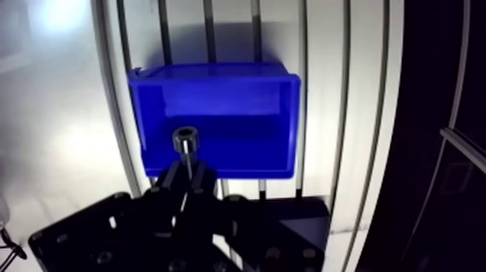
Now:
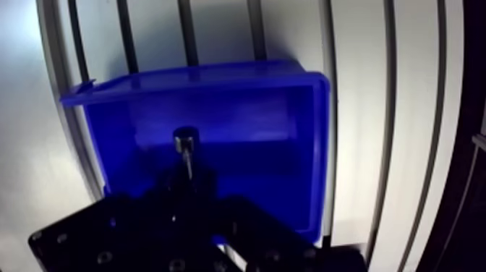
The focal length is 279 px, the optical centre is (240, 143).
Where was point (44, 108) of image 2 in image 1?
[90, 86]
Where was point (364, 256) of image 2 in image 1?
[328, 206]
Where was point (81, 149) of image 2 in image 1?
[118, 118]
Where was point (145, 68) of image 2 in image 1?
[177, 61]
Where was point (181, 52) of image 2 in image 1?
[204, 52]
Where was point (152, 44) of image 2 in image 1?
[184, 45]
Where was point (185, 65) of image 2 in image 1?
[206, 60]
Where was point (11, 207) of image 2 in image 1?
[39, 171]
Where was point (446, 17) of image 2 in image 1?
[389, 36]
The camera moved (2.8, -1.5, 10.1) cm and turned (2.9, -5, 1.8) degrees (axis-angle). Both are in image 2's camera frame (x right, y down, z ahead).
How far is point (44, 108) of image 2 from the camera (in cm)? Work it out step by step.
Same point in image 1: (90, 86)
Lens distortion: too large to triangulate
Depth by eye ~ 21.2 cm
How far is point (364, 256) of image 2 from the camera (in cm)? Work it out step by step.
Same point in image 1: (328, 206)
Lens distortion: too large to triangulate
Depth by eye ~ 26.0 cm
